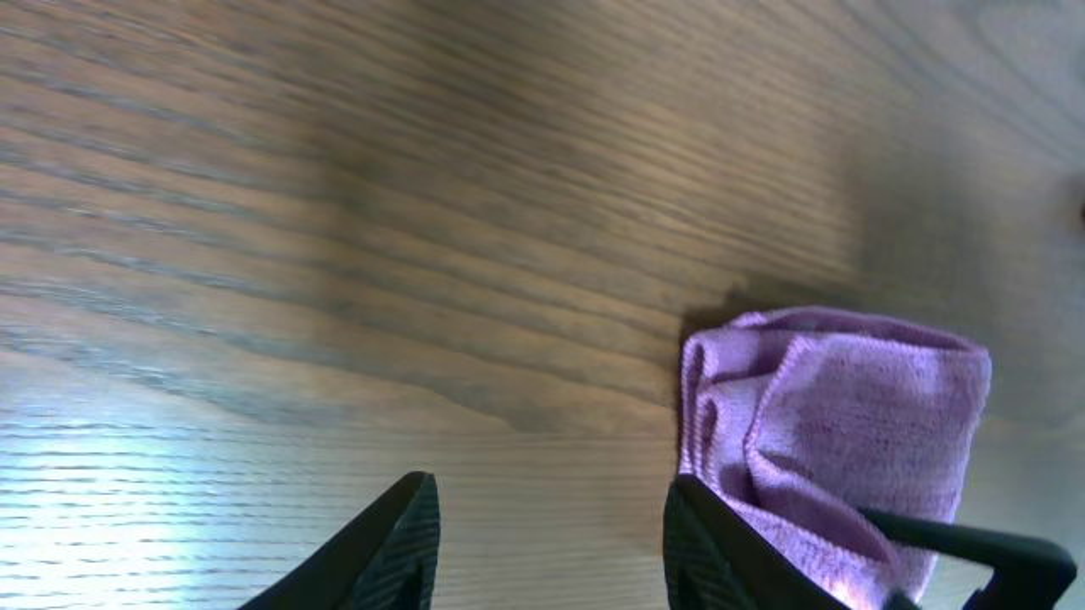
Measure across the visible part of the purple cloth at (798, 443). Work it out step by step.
Physical size ≈ 12.6 cm
Edge pixels: (683, 413), (962, 486)
Apparent size = √((962 - 683)² + (486 - 413)²) = 288 px
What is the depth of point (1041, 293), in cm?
35.9
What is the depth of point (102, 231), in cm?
14.6
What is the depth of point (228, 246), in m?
0.159
